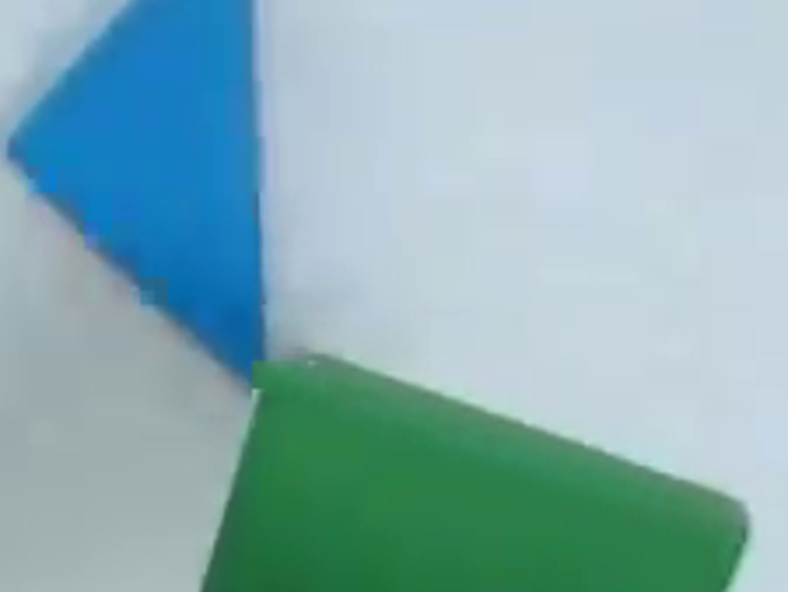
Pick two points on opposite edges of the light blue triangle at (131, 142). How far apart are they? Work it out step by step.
Real size ≈ 2.5 cm
Edge pixels: (8, 145), (257, 139)
Size in the image = √((257 − 8)² + (145 − 139)²) = 249 px
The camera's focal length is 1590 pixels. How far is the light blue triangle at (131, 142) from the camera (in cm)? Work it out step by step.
Depth = focal length × real size ÷ size in the image = 1590 × 2.5 ÷ 249 = 16.0 cm
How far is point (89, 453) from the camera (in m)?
0.176
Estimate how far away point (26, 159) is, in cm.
15.8
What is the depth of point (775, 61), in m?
0.154
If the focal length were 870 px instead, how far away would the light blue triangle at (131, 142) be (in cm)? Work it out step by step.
Depth = focal length × real size ÷ size in the image = 870 × 2.5 ÷ 249 = 8.7 cm
